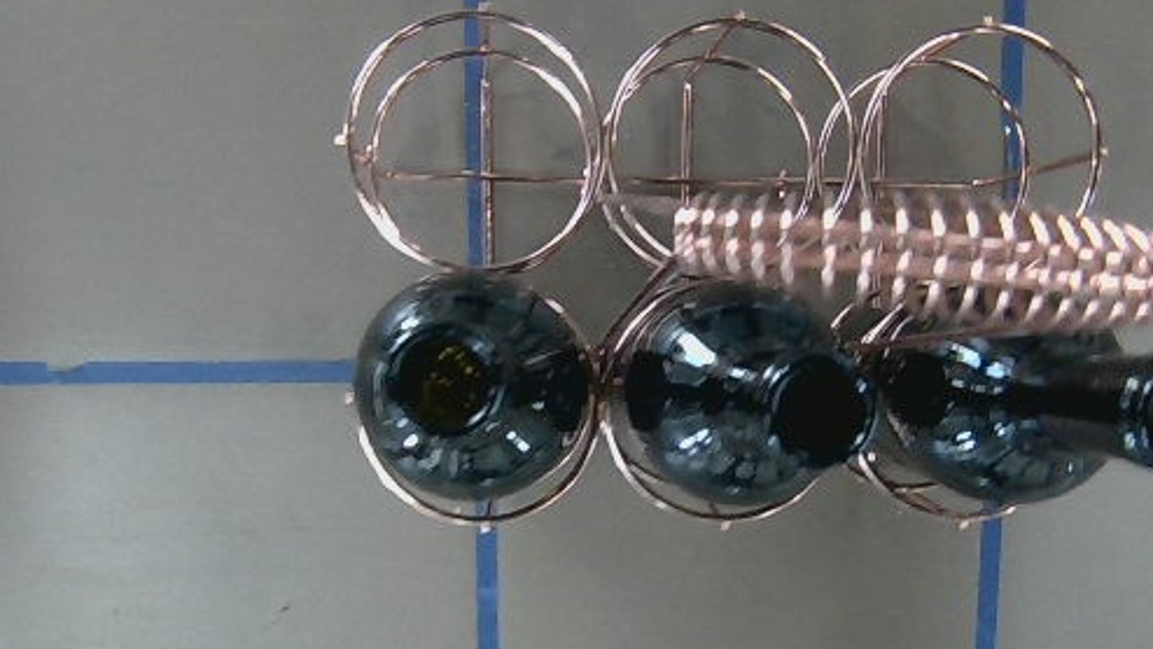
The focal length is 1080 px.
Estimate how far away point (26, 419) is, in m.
0.475
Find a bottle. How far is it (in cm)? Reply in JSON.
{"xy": [474, 381], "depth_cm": 23.4}
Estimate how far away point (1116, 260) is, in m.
0.173
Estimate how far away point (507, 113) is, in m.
0.470
